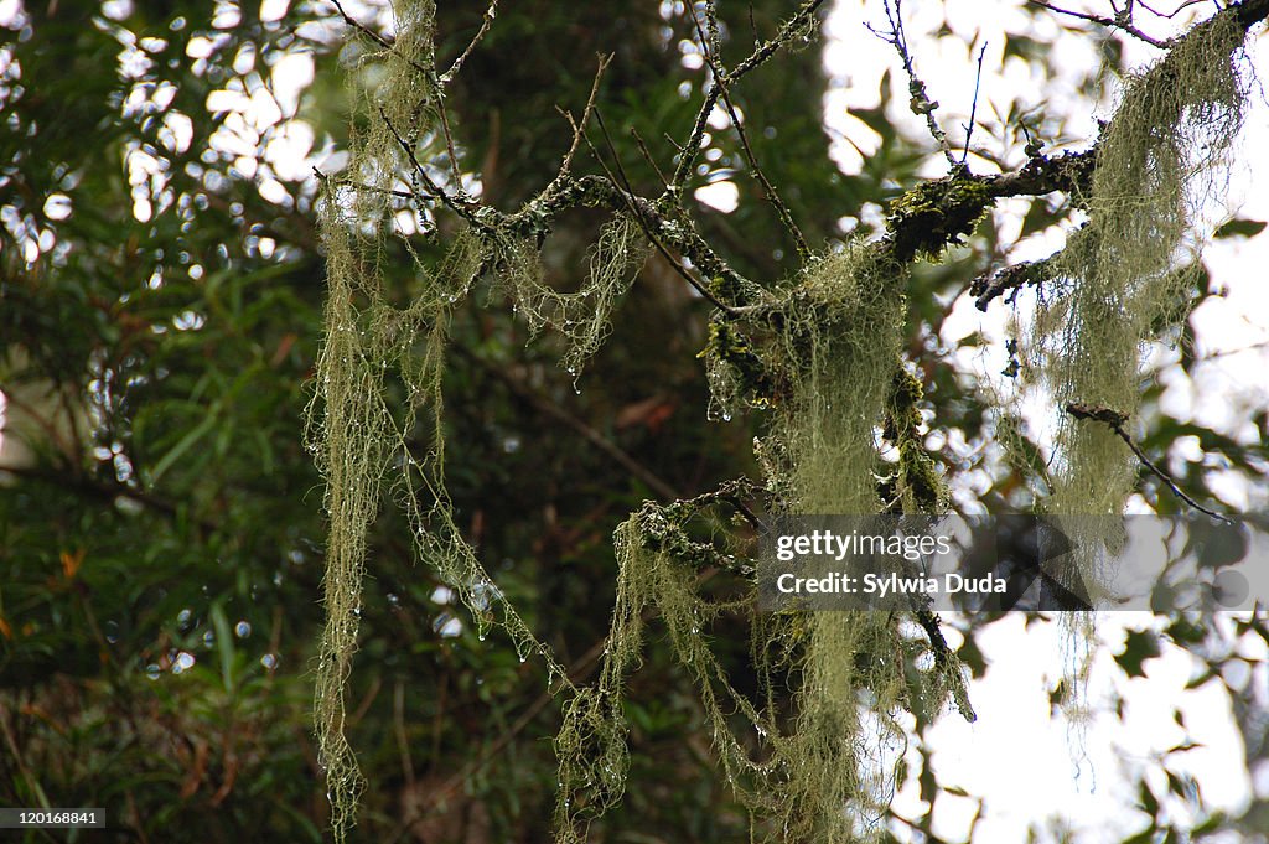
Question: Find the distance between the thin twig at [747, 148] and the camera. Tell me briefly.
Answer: Around 1.25 metres.

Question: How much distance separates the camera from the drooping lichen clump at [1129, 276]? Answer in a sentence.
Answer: The camera is 1.18 metres from the drooping lichen clump at [1129, 276].

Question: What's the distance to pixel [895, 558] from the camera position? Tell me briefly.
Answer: Around 1.22 metres.

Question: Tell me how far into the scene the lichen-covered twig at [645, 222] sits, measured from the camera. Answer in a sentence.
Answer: It's about 1.24 metres away.

